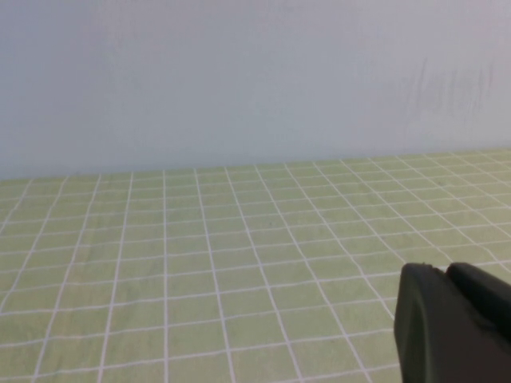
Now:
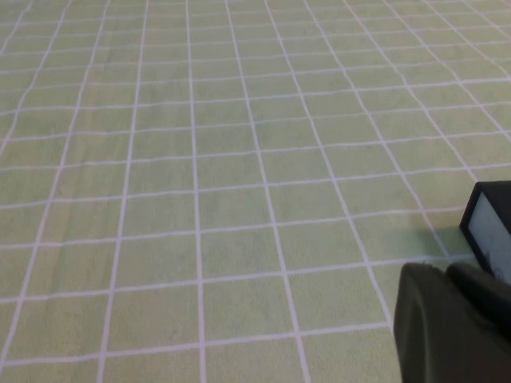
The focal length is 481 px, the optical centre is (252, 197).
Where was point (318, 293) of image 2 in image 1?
out of view
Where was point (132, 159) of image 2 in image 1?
[105, 366]
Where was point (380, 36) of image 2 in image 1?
[337, 226]
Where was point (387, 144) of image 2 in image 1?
[349, 338]
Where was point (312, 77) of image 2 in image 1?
[278, 269]
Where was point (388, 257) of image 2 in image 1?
out of view
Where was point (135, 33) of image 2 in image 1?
[115, 229]
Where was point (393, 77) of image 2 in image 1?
[350, 267]
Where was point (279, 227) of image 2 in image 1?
out of view
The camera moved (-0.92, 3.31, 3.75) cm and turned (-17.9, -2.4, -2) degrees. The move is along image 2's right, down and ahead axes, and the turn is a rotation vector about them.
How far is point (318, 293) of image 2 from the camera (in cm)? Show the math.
In image 1: out of view, so can't triangulate
Depth by eye: about 27.3 cm
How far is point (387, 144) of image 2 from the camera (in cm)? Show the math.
In image 1: (349, 338)
Lens distortion: small
Without the rotation = (349, 338) rotated by (17.9, 2.4, 2) degrees = (364, 188)
Disparity in y = 188 - 144 = 44 px
Pixels from centre = 188 - 197 = -9 px
Depth = (focal length * move down - pixels from centre * move ahead) / disparity = (481 * 3.31 - (-9) * 3.75) / 44 = (1592.11 - (-33.75)) / 44 = 1625.86 / 44 = 37.0 cm
